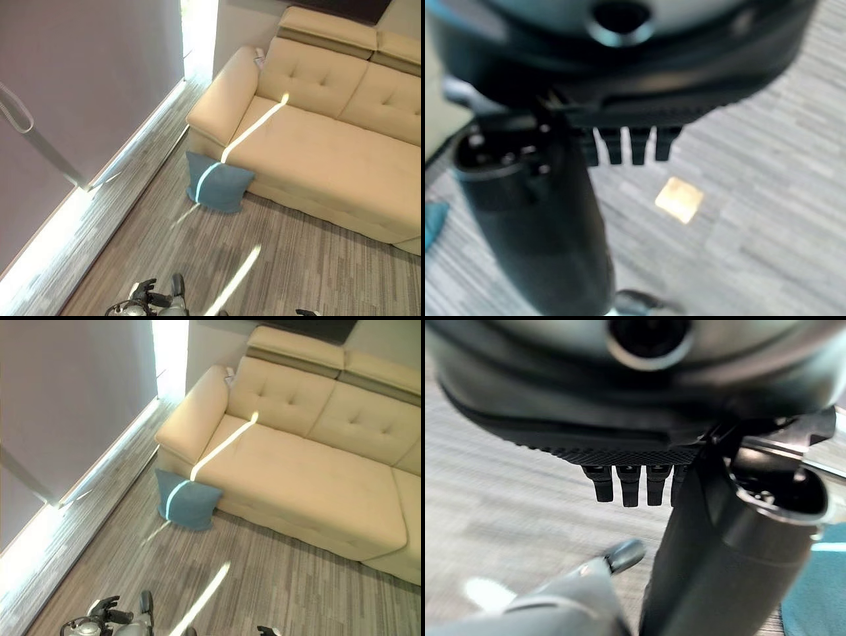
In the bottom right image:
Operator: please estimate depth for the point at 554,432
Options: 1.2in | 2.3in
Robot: 2.3in
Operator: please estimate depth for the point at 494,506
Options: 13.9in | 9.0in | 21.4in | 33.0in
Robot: 21.4in
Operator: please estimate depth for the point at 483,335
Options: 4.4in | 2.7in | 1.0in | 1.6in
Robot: 1.6in
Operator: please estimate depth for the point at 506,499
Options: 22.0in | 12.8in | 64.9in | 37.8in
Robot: 22.0in
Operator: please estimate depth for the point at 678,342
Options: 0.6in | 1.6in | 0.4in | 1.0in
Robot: 1.6in
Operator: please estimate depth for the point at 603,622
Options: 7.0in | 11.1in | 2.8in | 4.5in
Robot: 11.1in
